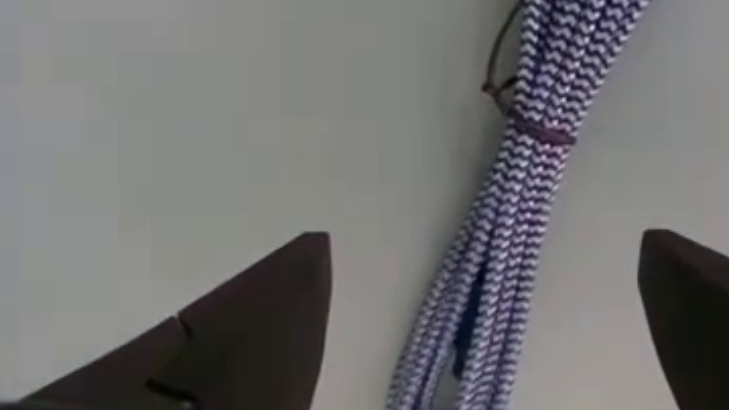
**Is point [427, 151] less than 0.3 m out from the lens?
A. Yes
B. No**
A.

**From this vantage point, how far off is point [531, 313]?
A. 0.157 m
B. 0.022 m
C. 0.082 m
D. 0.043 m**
A.

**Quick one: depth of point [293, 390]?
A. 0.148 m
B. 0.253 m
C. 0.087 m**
C.

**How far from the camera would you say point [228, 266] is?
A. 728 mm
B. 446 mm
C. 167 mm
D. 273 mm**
C.

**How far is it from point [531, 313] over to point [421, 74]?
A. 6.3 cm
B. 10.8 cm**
A.

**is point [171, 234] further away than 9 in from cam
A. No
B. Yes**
A.

